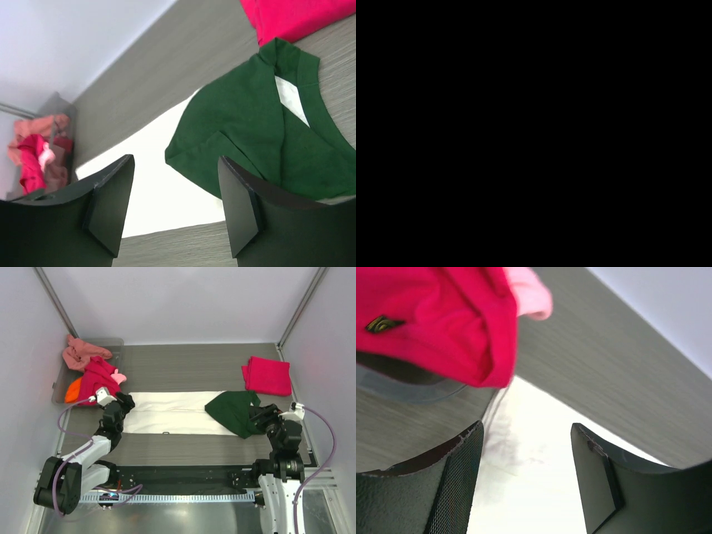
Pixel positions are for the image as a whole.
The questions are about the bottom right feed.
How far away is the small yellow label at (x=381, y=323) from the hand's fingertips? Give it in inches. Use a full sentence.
Measured from the fingertips, the small yellow label at (x=381, y=323) is 4.8 inches away.
